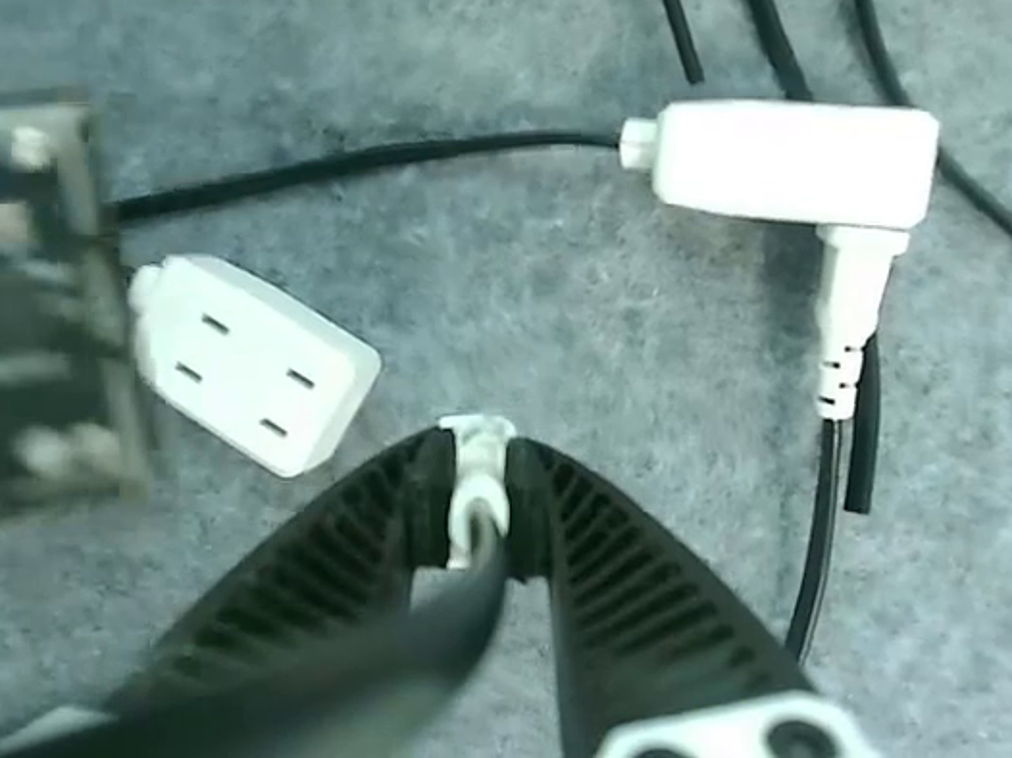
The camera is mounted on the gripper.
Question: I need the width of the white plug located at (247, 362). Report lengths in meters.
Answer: roughly 0.032 meters

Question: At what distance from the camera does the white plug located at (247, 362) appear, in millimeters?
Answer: roughly 179 millimeters

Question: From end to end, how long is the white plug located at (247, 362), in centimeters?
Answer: roughly 5.5 centimeters

